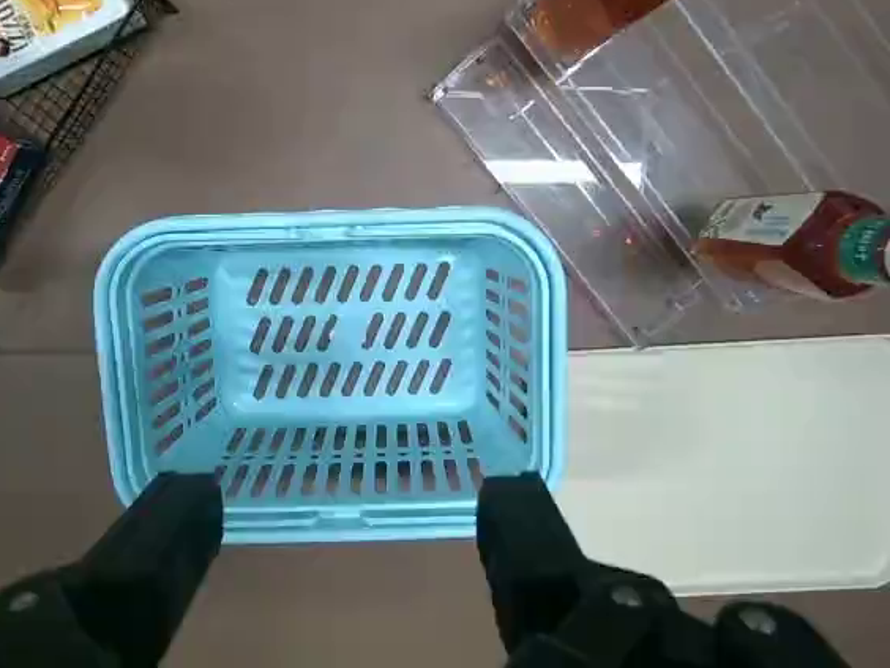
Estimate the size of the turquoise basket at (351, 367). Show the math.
Real size ≈ 31.9 cm
Edge pixels: (102, 384), (564, 369)
Apparent size = √((564 − 102)² + (384 − 369)²) = 462 px
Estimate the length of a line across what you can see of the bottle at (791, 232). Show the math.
Real size ≈ 6.5 cm
Edge pixels: (791, 195), (791, 291)
Apparent size = 291 − 195 = 96 px
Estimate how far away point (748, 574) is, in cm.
62.8
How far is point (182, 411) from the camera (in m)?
0.508
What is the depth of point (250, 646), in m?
0.642
